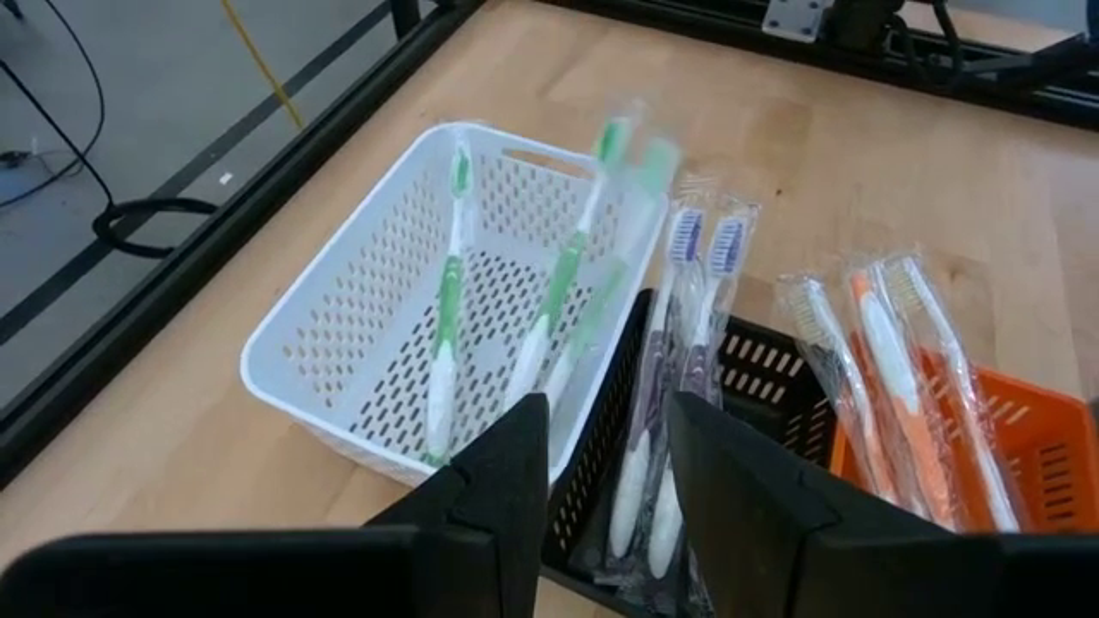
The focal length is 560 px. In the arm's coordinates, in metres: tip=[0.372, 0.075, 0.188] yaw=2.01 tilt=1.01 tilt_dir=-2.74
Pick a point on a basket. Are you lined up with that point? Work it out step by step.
Basket: at (337, 349)
Spot straight below the gripper: (563, 579)
Error right in the image: about -0.118 m
Error up in the image: about 0.114 m
Image right, in the arm's axes = (cos(yaw), sin(yaw)) = (cos(2.01), sin(2.01)) = (-0.425, 0.905)
Image up, in the arm's axes = (-sin(yaw), cos(yaw)) = (-0.905, -0.425)
Move = error right * image right + error up * image up = -0.118 * (-0.425, 0.905) + 0.114 * (-0.905, -0.425) = (-0.053, -0.155) m
Target = tip + move = (0.372, 0.075) + (-0.053, -0.155) = (0.319, -0.080) m
Length of the move = sqrt((-0.053)^2 + (-0.155)^2) = 0.164 m
Lined up (within 0.02 m)? 0.164 >= 0.02, so no
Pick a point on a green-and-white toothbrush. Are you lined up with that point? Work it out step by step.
Green-and-white toothbrush: at (612, 145)
Spot straight below the gripper: (563, 579)
Error right in the image: about 0.025 m
Error up in the image: about 0.203 m
Image right, in the arm's axes = (cos(yaw), sin(yaw)) = (cos(2.01), sin(2.01)) = (-0.425, 0.905)
Image up, in the arm's axes = (-sin(yaw), cos(yaw)) = (-0.905, -0.425)
Move = error right * image right + error up * image up = 0.025 * (-0.425, 0.905) + 0.203 * (-0.905, -0.425) = (-0.194, -0.064) m
Target = tip + move = (0.372, 0.075) + (-0.194, -0.064) = (0.178, 0.011) m
Length of the move = sqrt((-0.194)^2 + (-0.064)^2) = 0.204 m
Lined up (within 0.02 m)? 0.204 >= 0.02, so no
